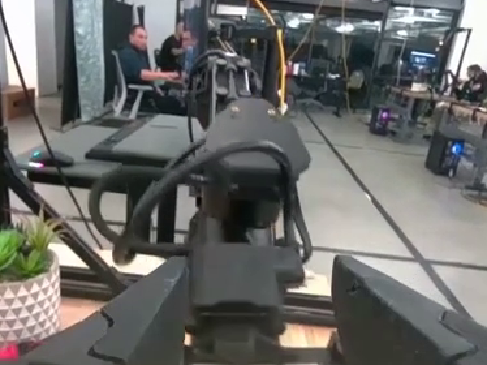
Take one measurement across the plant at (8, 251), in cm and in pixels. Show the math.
Real size ≈ 7.6 cm
Edge pixels: (2, 231), (17, 281)
Apparent size = √((17 − 2)² + (281 − 231)²) = 52 px
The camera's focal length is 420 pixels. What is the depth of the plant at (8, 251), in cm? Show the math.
Depth = focal length × real size / apparent size = 420 × 7.6 / 52 = 61.4 cm
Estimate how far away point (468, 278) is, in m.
2.763
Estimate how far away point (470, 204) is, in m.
4.150
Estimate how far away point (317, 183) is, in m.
4.311
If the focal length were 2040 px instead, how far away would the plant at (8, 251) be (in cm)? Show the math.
Depth = focal length × real size / apparent size = 2040 × 7.6 / 52 = 298.2 cm
